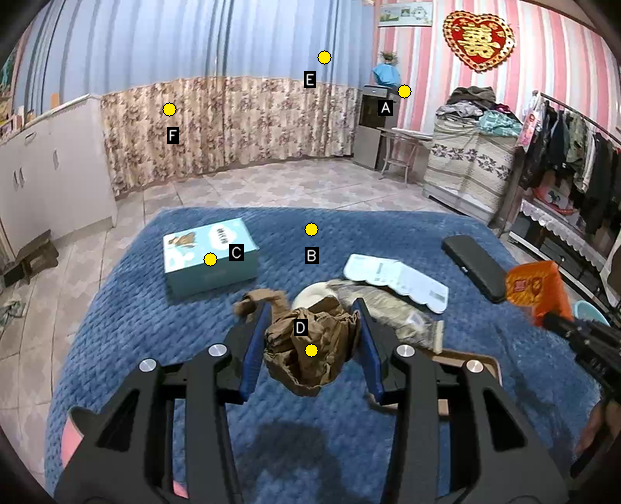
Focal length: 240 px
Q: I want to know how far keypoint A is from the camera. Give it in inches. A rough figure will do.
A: about 89 inches
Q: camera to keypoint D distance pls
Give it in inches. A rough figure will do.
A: about 4 inches
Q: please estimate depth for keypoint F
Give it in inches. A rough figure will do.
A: about 61 inches
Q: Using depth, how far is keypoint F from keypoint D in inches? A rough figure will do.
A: about 89 inches
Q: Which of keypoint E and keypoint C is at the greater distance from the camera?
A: keypoint E
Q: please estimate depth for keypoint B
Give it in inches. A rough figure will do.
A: about 15 inches
